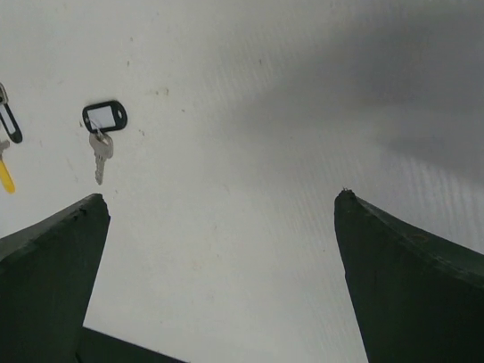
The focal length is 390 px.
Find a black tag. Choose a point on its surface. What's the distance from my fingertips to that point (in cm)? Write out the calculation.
Where the fingertips would meet: pixel (220, 198), depth ≈ 14.9 cm
Black tag: pixel (105, 118), depth ≈ 28.3 cm
Forward = object depth - fingertip depth = 28.3 - 14.9 = 13.4 cm
Right of the fingertips ≈ -8.5 cm
Down from the fingertips ≈ -4.3 cm
Total distance = √(forward² + right² + down²) = √(13.4² + (-8.5)² + (-4.3)²) = 16.4 cm
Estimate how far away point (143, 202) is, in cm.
29.7
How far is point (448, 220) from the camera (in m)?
0.17
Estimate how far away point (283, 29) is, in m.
0.18
